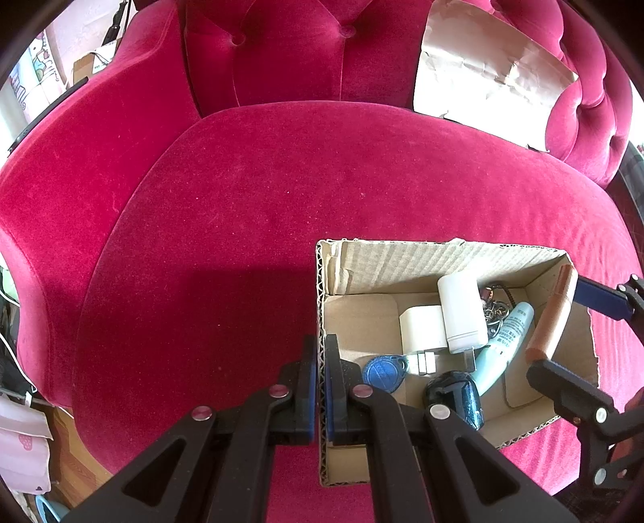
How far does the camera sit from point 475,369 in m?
0.140

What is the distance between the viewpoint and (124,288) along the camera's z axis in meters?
0.192

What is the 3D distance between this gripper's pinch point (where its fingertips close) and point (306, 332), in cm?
4.5

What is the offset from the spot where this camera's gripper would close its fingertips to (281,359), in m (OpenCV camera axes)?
(-0.025, 0.022, 0.033)

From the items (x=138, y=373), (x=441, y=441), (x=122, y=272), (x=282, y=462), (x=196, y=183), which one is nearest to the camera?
(x=441, y=441)

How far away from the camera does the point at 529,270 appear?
0.149m

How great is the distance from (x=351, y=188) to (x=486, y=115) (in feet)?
1.087

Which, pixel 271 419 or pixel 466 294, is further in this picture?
pixel 466 294

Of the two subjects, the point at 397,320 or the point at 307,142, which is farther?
the point at 307,142

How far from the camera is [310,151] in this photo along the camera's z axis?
266 mm

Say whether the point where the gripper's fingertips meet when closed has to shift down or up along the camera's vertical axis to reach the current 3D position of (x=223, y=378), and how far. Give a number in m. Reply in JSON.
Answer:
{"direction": "down", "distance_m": 0.038}

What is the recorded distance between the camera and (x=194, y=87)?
1.048ft

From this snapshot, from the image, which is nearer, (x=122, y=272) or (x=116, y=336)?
(x=116, y=336)

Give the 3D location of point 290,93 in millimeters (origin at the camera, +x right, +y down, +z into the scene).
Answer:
(-47, -320, 341)

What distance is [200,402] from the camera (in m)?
0.148

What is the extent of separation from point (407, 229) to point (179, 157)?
0.315 metres

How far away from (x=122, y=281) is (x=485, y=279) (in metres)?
0.334

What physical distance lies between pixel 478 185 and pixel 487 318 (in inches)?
6.87

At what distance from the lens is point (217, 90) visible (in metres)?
0.332

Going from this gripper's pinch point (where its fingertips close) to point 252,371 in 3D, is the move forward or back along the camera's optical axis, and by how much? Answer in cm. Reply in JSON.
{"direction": "forward", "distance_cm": 2.9}

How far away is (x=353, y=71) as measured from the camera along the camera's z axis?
0.298m

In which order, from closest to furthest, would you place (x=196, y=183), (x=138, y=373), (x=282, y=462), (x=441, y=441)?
1. (x=441, y=441)
2. (x=282, y=462)
3. (x=138, y=373)
4. (x=196, y=183)

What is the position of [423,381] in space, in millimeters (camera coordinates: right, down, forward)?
(71, 70, 146)

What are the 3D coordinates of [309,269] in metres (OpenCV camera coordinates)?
(-0.006, -0.006, 0.198)

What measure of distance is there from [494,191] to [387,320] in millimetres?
227

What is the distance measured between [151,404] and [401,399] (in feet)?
0.620

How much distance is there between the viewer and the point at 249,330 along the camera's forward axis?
17.3 centimetres
